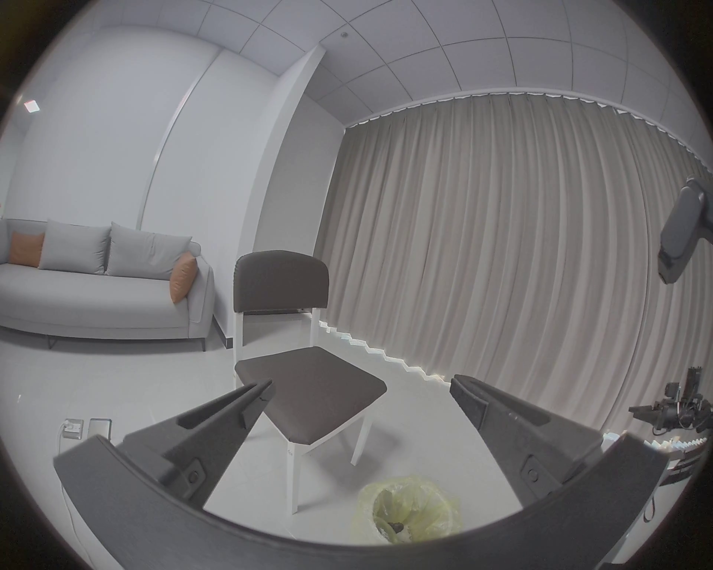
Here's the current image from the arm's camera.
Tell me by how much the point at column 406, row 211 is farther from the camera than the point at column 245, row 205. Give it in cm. 60cm
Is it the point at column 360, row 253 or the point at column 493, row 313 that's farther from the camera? the point at column 360, row 253
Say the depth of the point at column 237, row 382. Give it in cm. 55cm
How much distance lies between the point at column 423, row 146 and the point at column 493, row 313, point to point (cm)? 177cm
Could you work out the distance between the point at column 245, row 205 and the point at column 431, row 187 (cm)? 162cm
